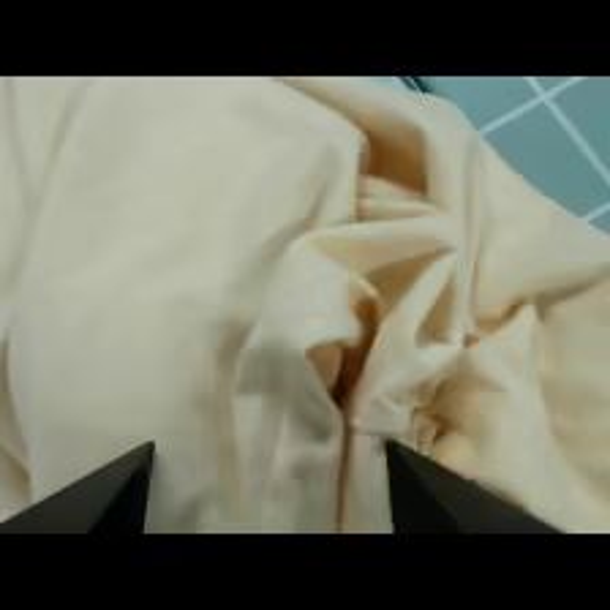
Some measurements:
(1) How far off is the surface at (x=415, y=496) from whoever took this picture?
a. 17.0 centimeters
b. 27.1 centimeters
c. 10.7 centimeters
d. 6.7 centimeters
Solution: a
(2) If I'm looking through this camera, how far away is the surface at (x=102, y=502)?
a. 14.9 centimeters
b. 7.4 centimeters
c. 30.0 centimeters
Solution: a
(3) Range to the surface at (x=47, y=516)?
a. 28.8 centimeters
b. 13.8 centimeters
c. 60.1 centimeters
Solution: b
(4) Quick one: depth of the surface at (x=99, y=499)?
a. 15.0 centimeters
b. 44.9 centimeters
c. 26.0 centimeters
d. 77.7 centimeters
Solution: a
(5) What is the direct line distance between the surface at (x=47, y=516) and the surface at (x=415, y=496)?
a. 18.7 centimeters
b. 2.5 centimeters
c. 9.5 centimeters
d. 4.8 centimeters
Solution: c
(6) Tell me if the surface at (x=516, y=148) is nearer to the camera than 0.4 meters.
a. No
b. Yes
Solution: b
